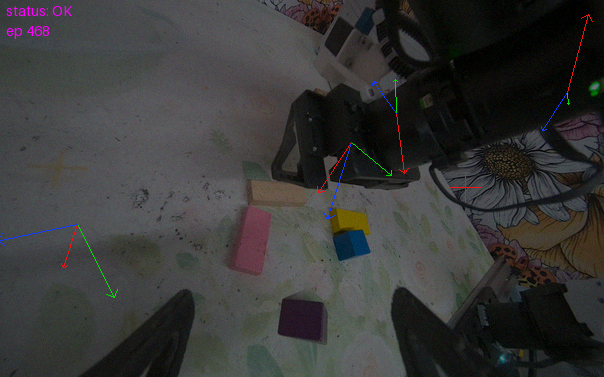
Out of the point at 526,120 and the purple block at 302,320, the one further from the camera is the purple block at 302,320.
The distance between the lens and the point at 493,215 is 23.9 in.
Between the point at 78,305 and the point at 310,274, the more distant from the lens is the point at 310,274.
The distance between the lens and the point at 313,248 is 10.4 in.
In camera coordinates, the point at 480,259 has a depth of 19.9 in.
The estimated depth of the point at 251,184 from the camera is 9.5 in.
